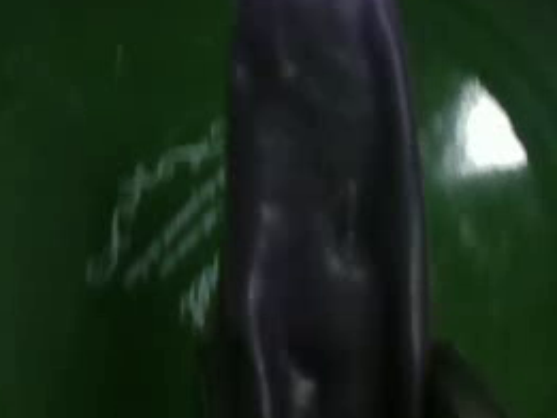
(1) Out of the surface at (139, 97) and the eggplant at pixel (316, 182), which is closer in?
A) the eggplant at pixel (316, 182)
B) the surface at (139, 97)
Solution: A)
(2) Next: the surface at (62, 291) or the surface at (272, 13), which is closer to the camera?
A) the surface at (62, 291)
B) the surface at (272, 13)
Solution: B)
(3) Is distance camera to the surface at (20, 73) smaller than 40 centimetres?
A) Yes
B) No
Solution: A)
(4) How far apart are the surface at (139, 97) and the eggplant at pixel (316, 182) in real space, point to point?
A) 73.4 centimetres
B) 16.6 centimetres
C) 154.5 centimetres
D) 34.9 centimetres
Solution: B)
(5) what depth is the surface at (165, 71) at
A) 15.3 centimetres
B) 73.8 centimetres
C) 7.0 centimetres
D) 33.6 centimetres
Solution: D)
